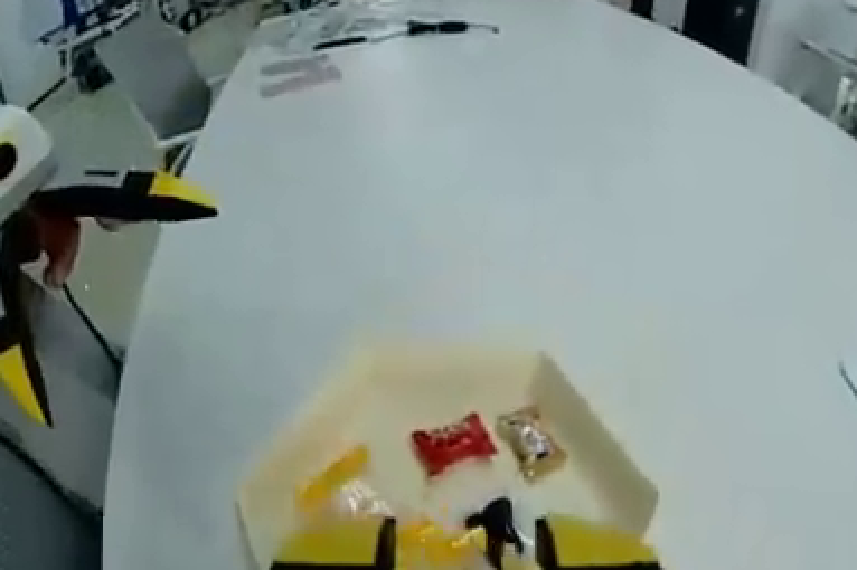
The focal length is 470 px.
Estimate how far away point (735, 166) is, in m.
0.526
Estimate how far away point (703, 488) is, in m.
0.251
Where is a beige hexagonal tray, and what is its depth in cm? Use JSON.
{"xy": [385, 392], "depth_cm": 28.5}
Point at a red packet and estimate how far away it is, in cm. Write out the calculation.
Position in the image: (446, 445)
Edge pixels: (419, 456), (487, 432)
Span in pixels = √((487 - 419)² + (456 - 432)²) = 72 px
Physical span ≈ 4.1 cm
Distance from the camera = focal length × physical span / span in pixels = 470 × 4.1 / 72 = 26.8 cm
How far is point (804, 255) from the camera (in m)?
0.405
